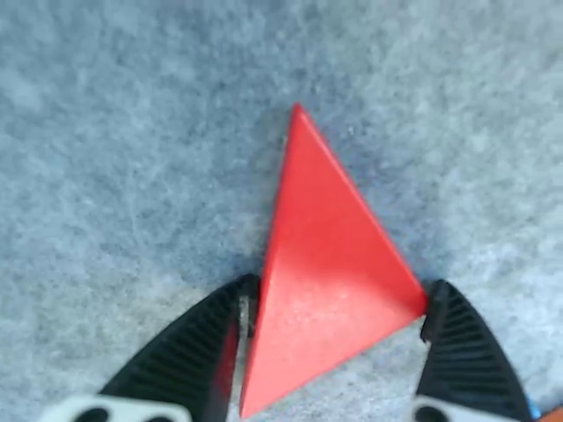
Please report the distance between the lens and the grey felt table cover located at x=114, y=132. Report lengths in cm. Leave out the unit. 10.1
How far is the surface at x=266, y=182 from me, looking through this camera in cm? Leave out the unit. 10.6
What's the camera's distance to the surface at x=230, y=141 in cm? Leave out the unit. 10.2
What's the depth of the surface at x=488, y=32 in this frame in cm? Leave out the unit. 9.3
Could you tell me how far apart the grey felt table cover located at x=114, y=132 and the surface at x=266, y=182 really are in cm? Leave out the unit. 4.0
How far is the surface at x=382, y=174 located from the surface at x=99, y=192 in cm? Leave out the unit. 7.6
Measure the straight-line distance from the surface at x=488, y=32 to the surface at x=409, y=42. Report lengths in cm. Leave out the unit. 1.9
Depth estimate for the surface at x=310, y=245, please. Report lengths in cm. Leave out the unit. 10.1
